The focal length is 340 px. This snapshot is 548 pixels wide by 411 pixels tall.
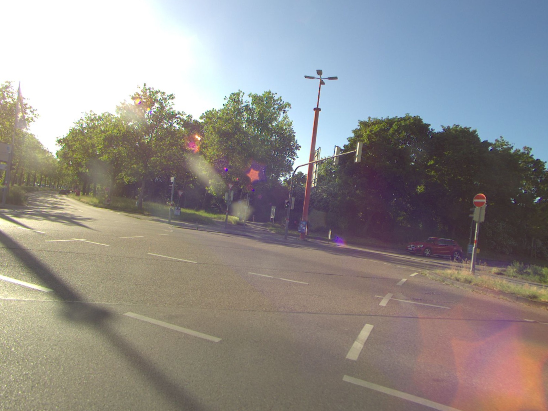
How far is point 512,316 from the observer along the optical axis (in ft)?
22.2

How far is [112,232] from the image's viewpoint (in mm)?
13668

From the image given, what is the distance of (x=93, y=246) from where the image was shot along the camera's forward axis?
8.88 metres

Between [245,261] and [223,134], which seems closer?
[245,261]

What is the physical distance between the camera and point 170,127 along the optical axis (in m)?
39.3

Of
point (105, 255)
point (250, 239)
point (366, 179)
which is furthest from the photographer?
point (366, 179)

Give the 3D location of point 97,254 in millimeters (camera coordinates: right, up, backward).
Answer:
(-4036, -1076, -7806)

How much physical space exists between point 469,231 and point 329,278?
36547 mm

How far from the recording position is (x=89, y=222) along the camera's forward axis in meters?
17.1

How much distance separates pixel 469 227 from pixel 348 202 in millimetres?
15438

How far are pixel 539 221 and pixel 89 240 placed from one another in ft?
154

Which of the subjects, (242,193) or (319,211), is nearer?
(319,211)

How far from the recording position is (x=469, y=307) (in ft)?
23.5

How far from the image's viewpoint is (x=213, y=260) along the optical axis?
926 cm

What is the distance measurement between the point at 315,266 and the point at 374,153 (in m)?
24.3

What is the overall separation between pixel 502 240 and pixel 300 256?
119 ft

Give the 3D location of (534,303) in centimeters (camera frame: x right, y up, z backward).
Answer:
(659, -238, -836)

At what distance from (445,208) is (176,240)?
3073cm

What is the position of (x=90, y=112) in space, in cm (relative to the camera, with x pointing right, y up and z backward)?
(-3366, 1633, -6323)

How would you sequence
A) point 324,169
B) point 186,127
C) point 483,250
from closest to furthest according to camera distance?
point 483,250, point 186,127, point 324,169

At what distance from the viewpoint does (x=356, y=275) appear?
9797 millimetres

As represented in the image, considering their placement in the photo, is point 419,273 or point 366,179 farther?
point 366,179

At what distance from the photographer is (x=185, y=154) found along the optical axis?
42.1 m
